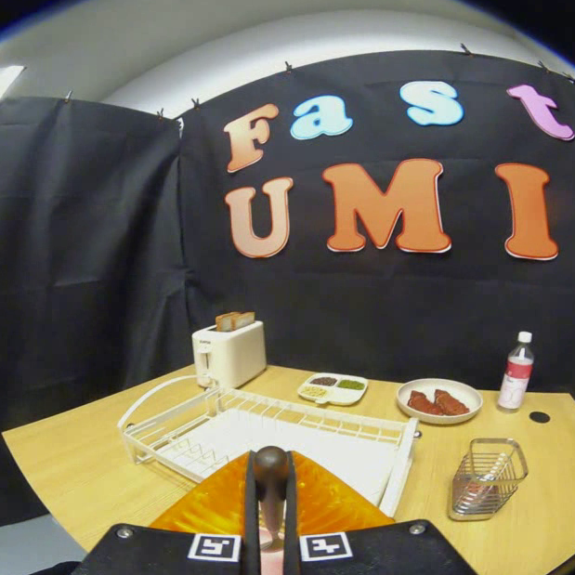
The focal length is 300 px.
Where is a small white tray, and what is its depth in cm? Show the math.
Location: (323, 394)
Endpoints: (298, 387), (365, 390)
Size in the image = √((365 - 298)² + (390 - 387)²) = 67 px
Physical size ≈ 15.7 cm
Distance from the camera = focal length · physical size / size in the image = 300 · 15.7 / 67 = 70.3 cm
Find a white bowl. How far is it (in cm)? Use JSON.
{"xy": [464, 392], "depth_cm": 56.9}
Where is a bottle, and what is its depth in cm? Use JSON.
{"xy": [517, 373], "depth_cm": 44.8}
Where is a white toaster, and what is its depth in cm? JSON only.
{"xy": [228, 352], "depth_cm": 67.4}
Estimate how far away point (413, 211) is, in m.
0.676
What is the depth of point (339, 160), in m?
0.753
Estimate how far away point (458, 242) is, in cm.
63.0
